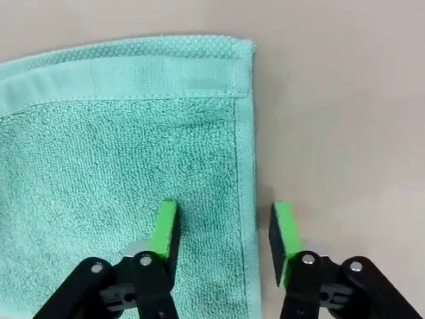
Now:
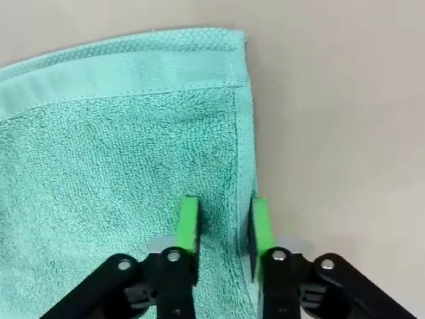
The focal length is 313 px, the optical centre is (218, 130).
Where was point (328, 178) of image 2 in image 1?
[400, 150]
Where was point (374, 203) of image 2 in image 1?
out of view
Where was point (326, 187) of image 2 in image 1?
[398, 158]
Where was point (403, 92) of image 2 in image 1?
out of view
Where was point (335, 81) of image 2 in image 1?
[408, 54]
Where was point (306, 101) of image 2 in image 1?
[383, 72]
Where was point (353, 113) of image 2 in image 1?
[422, 86]
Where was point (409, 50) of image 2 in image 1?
out of view
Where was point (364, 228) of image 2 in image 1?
out of view
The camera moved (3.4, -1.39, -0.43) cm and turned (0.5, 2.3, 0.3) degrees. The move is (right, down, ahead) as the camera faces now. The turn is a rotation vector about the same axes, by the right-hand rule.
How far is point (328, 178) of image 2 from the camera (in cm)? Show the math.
Same point in image 1: (400, 150)
Lens distortion: too large to triangulate
Depth by eye ≈ 15.6 cm
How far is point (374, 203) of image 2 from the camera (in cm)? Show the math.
Same point in image 1: out of view, so can't triangulate
Depth by eye ≈ 16.0 cm
